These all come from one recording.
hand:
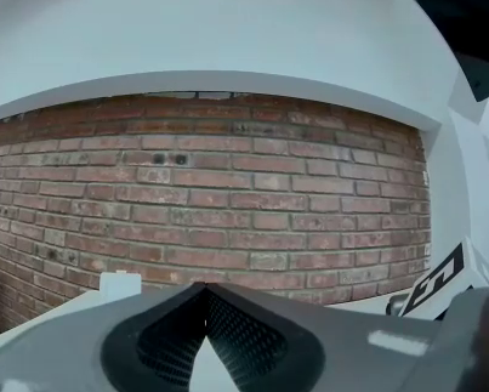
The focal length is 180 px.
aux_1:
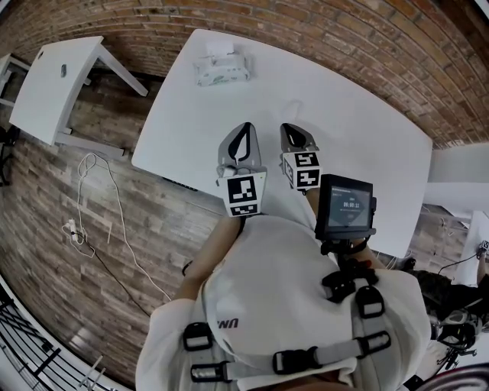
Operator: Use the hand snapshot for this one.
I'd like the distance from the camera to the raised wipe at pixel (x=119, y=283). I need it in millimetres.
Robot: 293
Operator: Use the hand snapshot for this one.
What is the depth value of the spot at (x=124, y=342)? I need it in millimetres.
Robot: 43
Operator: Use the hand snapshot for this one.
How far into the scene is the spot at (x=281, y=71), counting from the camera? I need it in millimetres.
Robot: 458
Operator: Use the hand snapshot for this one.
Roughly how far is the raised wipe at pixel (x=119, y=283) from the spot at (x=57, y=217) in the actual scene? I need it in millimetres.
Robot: 415
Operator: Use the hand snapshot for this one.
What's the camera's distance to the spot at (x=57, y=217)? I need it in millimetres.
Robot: 420
